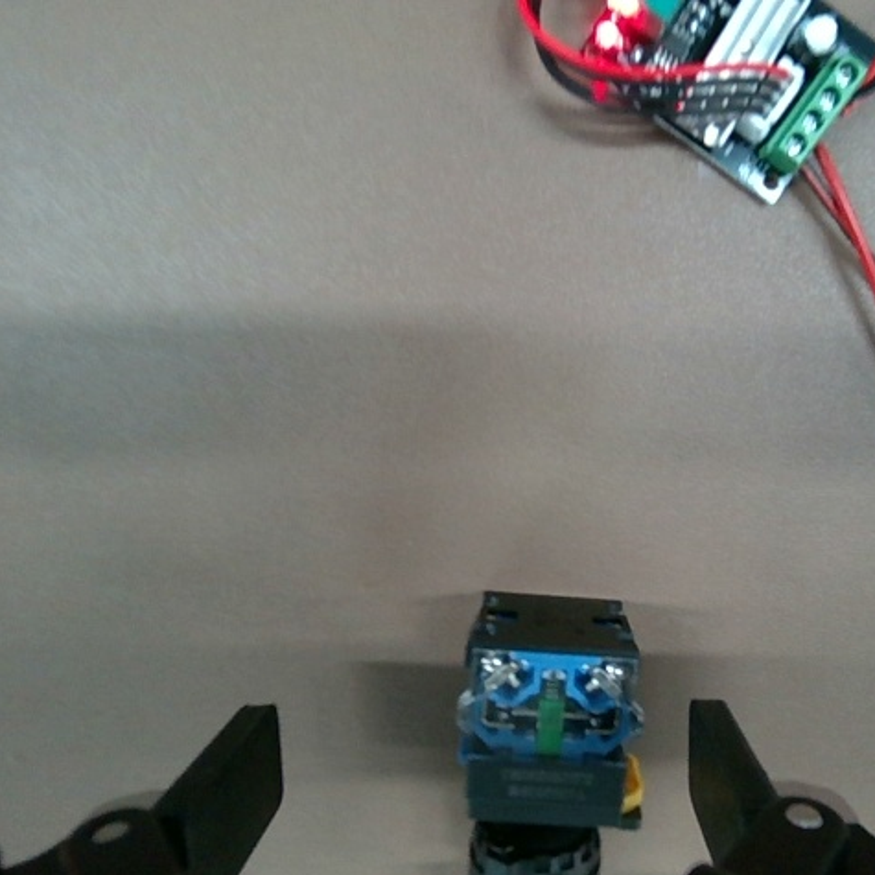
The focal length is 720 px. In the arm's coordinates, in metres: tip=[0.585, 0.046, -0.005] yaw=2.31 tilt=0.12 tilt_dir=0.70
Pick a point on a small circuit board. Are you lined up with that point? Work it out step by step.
Small circuit board: at (787, 63)
Going straight down, the gripper lands at: (487, 720)
Error right in the picture: about 0.062 m
Error up in the picture: about 0.138 m
Picture right, in the arm's axes = (cos(yaw), sin(yaw)) = (cos(2.31), sin(2.31)) = (-0.674, 0.739)
Picture up, in the arm's axes = (-sin(yaw), cos(yaw)) = (-0.739, -0.674)
Move = error right * picture right + error up * picture up = 0.062 * (-0.674, 0.739) + 0.138 * (-0.739, -0.674) = (-0.144, -0.047) m
New position = tip + move = (0.585, 0.046) + (-0.144, -0.047) = (0.441, -0.001) m
Length of the move = sqrt((-0.144)^2 + (-0.047)^2) = 0.151 m
Lined up (within 0.02 m)? 0.151 >= 0.02, so no
